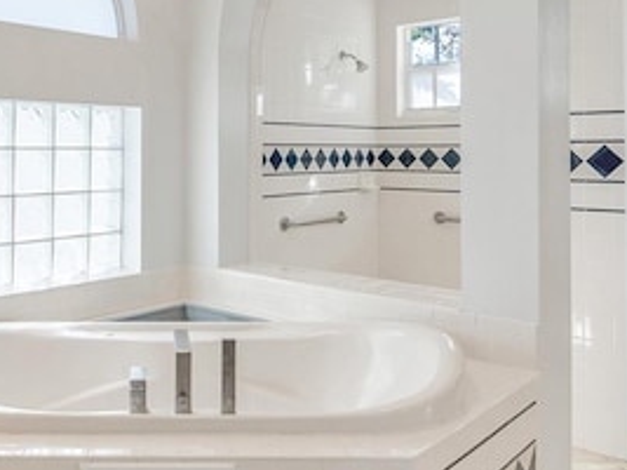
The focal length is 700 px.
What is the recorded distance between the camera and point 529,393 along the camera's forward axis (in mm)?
2350

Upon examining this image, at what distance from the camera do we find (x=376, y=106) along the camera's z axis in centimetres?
443

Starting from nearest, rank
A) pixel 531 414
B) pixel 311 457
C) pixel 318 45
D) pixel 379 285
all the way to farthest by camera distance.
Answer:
pixel 311 457, pixel 531 414, pixel 379 285, pixel 318 45

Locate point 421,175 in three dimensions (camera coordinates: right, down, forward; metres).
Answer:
(0.60, -0.37, 4.32)

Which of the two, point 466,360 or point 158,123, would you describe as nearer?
point 466,360

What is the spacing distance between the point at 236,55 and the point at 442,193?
163 cm

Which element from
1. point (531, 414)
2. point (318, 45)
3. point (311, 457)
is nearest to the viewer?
point (311, 457)

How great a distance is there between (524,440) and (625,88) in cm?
146

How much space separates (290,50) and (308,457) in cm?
246

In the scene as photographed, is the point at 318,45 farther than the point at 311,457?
Yes

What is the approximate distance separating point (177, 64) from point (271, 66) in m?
0.58

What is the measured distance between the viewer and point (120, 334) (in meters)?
2.40

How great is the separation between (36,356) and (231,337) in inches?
25.8

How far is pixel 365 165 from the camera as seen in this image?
4344mm

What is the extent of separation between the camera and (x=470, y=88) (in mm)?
2441

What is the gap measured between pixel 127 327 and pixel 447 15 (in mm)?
2745

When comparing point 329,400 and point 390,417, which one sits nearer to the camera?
point 390,417

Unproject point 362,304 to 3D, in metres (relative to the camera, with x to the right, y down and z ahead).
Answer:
(0.16, 0.24, 2.74)

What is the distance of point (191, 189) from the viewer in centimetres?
321

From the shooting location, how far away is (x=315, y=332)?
8.39 ft

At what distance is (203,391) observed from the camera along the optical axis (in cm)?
256

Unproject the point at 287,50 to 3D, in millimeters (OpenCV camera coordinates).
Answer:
(-143, -969, 3648)

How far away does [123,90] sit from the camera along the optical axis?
2.88 meters
